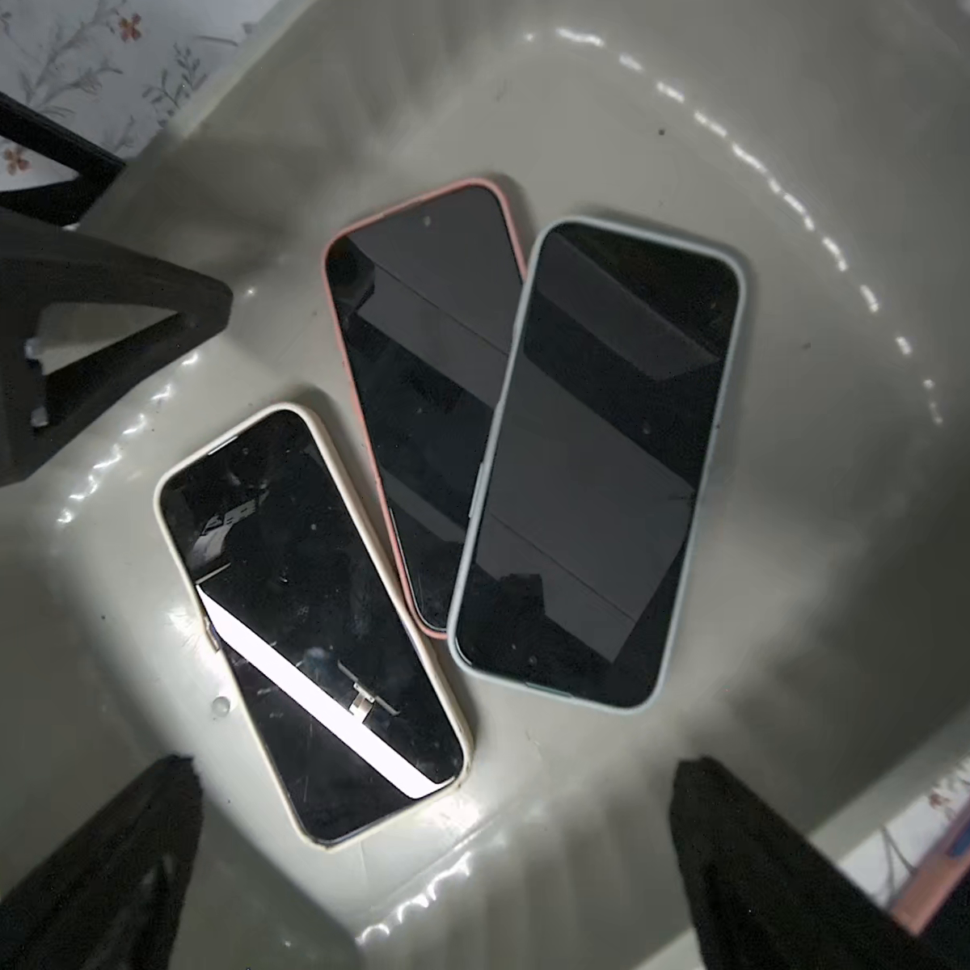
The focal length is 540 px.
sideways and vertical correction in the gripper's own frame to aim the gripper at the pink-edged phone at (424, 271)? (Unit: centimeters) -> Left 0.8 cm and up 6.1 cm
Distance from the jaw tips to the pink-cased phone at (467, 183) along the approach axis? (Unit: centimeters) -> About 15.6 cm
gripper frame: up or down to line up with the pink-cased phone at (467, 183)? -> Up
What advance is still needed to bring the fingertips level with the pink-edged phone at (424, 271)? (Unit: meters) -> About 0.147 m
